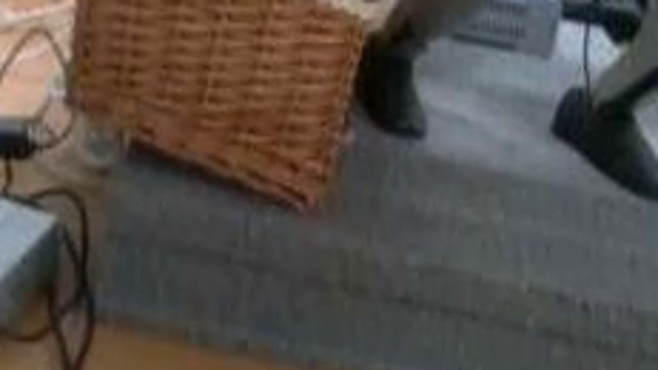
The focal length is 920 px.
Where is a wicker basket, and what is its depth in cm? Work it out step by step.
Position in the image: (220, 52)
Edges: (81, 6), (348, 104)
Span in pixels = √((348 − 81)² + (104 − 6)²) = 284 px
Real span ≈ 28.5 cm
Distance = focal length × real span / span in pixels = 920 × 28.5 / 284 = 92.3 cm
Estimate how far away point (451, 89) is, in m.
1.362
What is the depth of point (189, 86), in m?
0.958
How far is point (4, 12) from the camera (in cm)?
169.4
